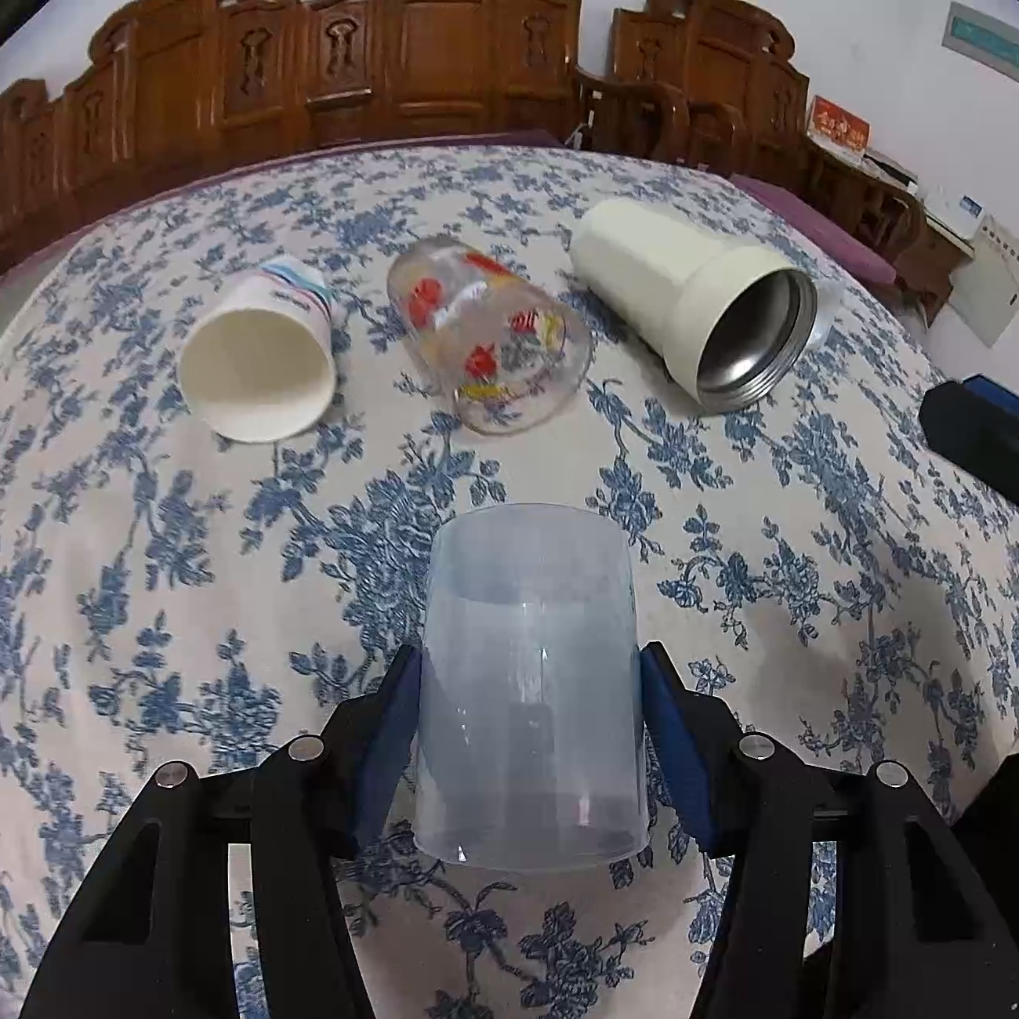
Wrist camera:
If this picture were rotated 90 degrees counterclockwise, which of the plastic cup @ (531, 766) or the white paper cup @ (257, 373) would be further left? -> the white paper cup
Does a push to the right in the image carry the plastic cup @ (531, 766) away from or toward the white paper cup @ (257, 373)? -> away from
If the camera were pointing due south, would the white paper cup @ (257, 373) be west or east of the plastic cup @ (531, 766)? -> east
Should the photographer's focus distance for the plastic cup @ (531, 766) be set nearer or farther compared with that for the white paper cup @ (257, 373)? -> nearer
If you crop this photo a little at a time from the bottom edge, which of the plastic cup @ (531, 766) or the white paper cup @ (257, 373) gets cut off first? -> the plastic cup
